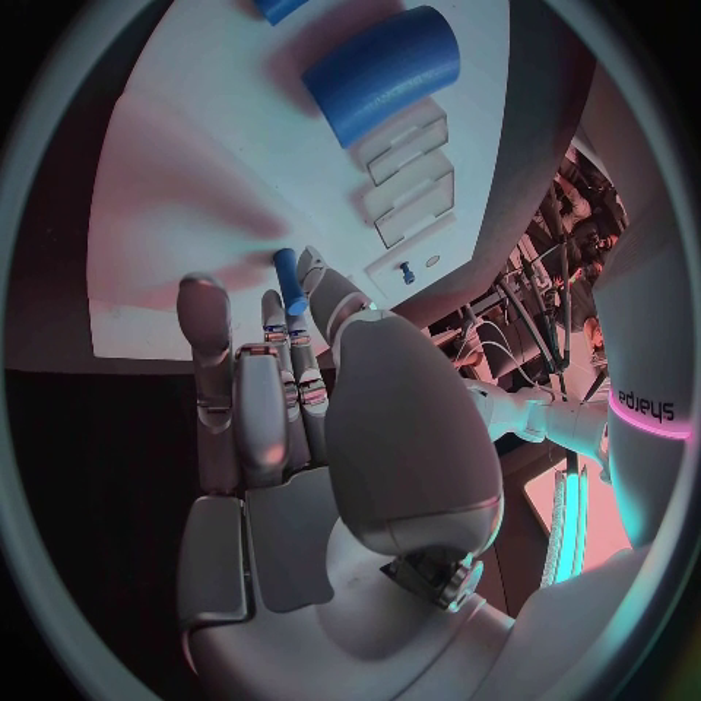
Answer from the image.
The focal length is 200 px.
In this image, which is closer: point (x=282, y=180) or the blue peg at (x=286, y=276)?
point (x=282, y=180)

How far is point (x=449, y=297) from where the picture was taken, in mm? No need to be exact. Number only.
470

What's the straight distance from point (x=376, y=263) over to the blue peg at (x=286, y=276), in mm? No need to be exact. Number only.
114

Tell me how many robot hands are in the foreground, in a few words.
One robot hand.

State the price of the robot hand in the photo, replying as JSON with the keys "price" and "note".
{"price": null, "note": "The photo doesn't show what the robot hand costs."}

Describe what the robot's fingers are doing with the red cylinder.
The cylinder at the robot's fingertips is blue, not red.

